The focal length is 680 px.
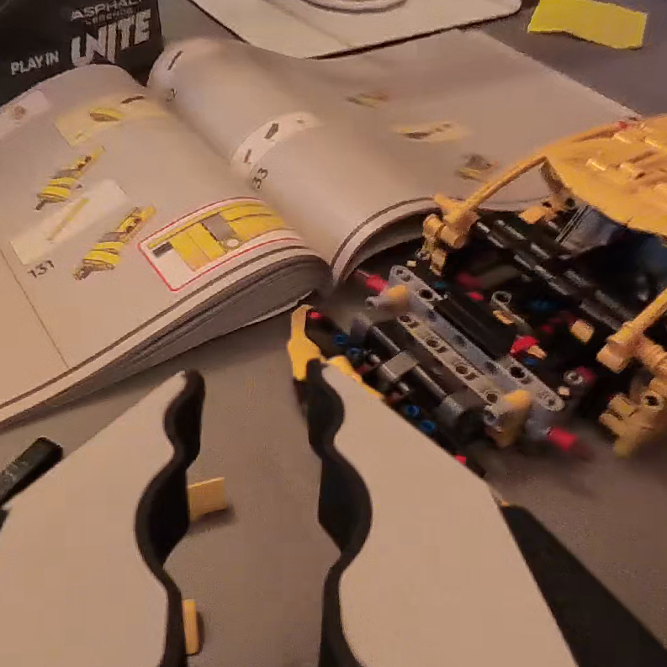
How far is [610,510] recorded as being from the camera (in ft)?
0.78

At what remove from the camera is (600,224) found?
30.2cm

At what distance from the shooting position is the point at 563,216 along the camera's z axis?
12.40 inches

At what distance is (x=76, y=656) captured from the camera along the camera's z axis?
6.6 cm

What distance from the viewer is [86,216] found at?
29.7 centimetres

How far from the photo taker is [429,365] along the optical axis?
0.849 feet

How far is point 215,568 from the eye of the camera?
20.2 centimetres
